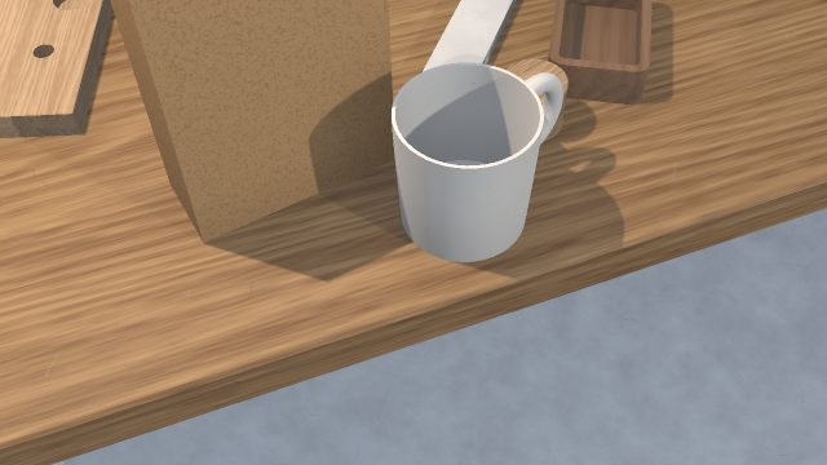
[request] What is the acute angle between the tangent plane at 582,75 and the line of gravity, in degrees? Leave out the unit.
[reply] 0
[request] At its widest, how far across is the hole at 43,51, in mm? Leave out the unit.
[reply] 12
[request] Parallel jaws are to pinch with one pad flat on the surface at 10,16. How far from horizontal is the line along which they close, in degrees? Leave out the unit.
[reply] 90
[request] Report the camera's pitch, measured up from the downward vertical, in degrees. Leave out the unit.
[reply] 39
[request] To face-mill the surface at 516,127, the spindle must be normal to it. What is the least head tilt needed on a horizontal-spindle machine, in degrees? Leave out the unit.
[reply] 2
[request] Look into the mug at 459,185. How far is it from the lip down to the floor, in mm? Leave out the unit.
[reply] 65
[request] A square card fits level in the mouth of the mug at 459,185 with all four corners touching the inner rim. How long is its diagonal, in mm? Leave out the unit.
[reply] 68
